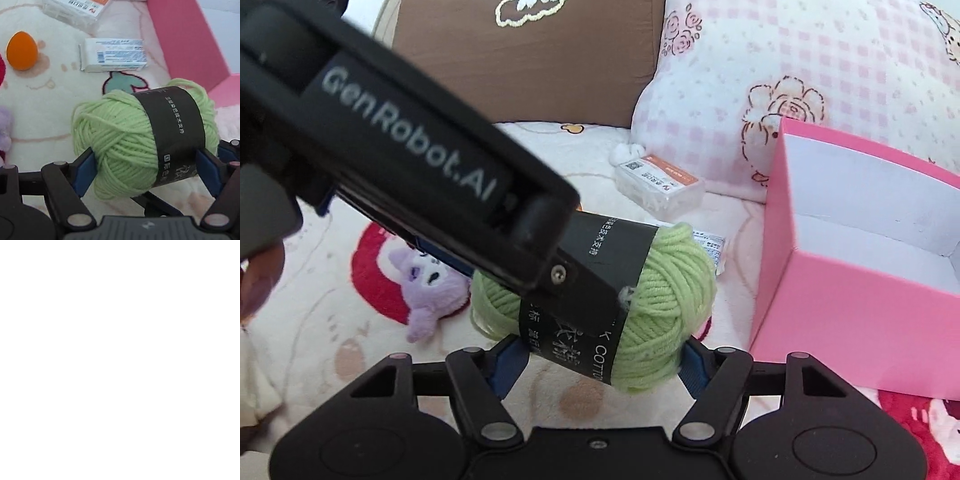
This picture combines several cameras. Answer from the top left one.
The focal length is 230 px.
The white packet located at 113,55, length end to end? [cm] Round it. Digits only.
8
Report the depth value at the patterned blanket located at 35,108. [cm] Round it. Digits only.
24
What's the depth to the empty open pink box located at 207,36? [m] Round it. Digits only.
0.24
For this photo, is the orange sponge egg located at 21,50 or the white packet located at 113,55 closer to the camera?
orange sponge egg
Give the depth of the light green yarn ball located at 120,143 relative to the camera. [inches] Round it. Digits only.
5
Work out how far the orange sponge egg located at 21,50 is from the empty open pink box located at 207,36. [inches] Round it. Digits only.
8
